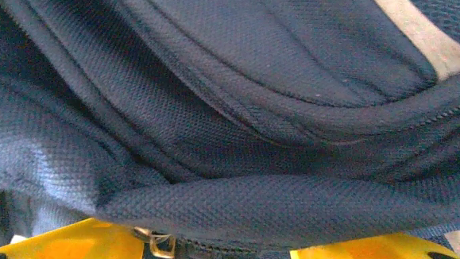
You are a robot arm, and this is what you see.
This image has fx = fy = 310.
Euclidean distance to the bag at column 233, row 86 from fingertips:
4.4 cm.
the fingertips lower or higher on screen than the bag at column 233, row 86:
Lower.
